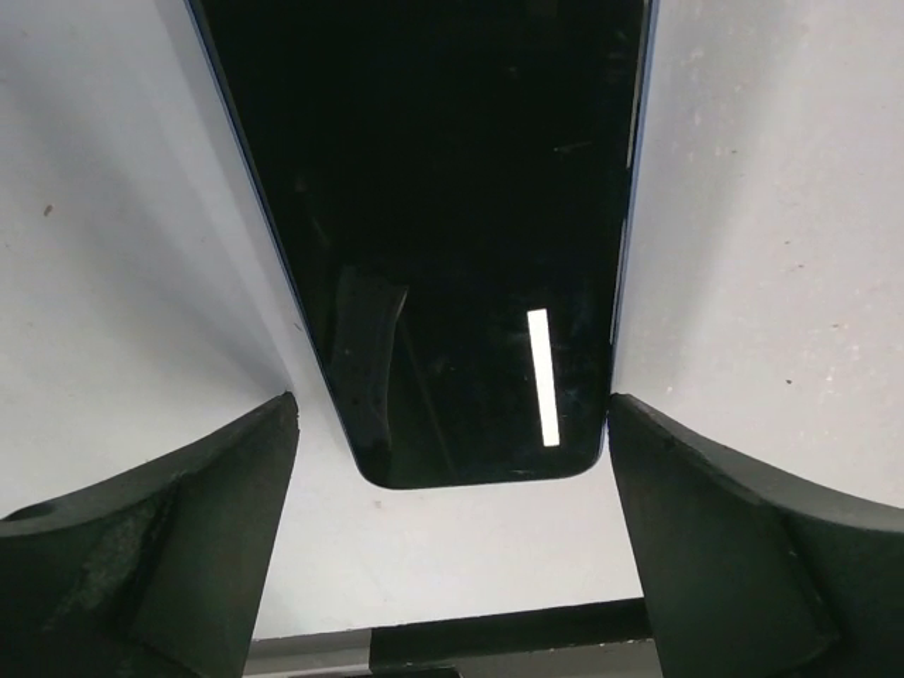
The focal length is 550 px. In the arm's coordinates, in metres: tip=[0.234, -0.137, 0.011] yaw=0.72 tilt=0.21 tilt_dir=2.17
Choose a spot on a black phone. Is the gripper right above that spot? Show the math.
Black phone: at (452, 212)
Where the gripper would land: (450, 408)
Error right in the picture ≈ 0.002 m
Error up in the picture ≈ 0.060 m
Picture right, in the arm's axes = (cos(yaw), sin(yaw)) = (cos(0.72), sin(0.72)) = (0.752, 0.659)
Picture up, in the arm's axes = (-sin(yaw), cos(yaw)) = (-0.659, 0.752)
Move = error right · picture right + error up · picture up = 0.002 · (0.752, 0.659) + 0.060 · (-0.659, 0.752) = (-0.038, 0.046) m
Goal = tip + move = (0.234, -0.137) + (-0.038, 0.046) = (0.196, -0.091) m
Distance to move = √((-0.038)² + 0.046²) = 0.060 m
Lined up (within 0.02 m)? 0.060 ≥ 0.02, so no
